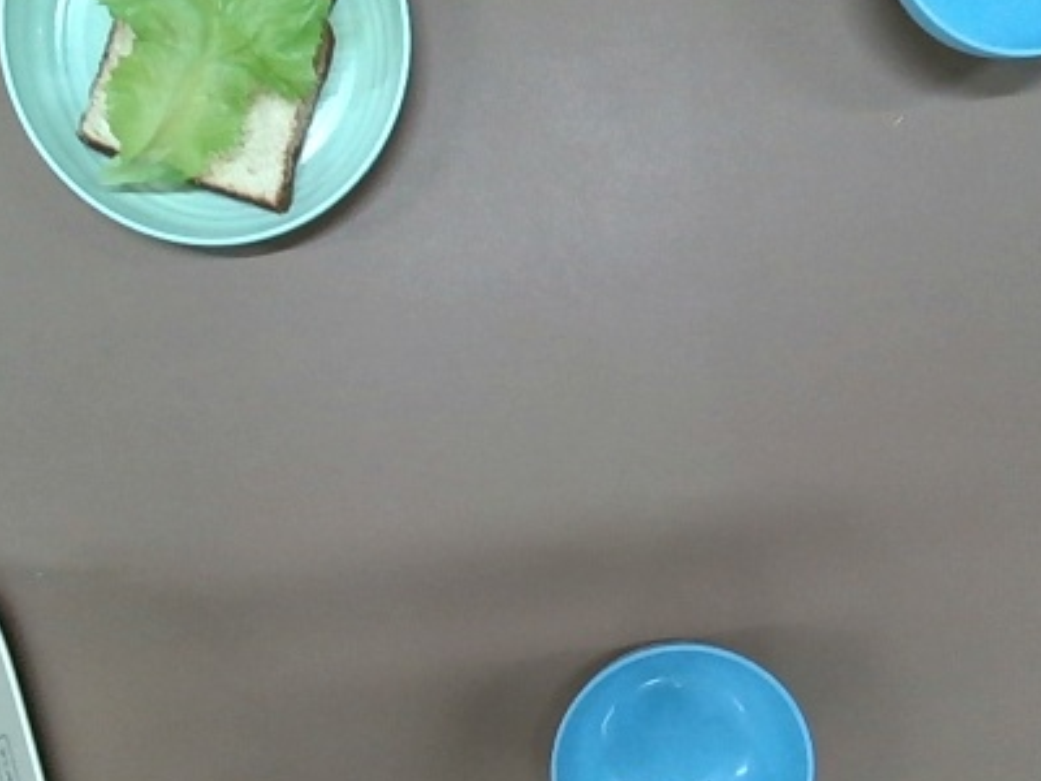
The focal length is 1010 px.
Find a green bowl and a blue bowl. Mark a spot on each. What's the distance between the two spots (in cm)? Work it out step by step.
Green bowl: at (50, 19), depth ≈ 49.2 cm
Blue bowl: at (685, 761), depth ≈ 56.0 cm
Offset in the image plane ≈ 49.9 cm
Depth offset = 56.0 - 49.2 = 6.8 cm
Distance = √(offset in the image plane² + depth offset²) = √(49.9² + 6.8²) = 50.4 cm
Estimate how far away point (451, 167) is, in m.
0.515
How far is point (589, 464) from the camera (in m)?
0.539
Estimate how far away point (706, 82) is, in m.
0.510
